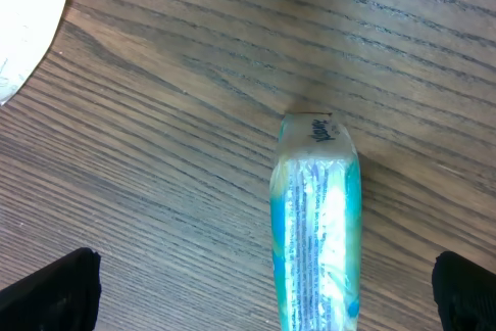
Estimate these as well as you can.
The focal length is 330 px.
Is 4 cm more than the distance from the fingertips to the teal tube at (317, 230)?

yes

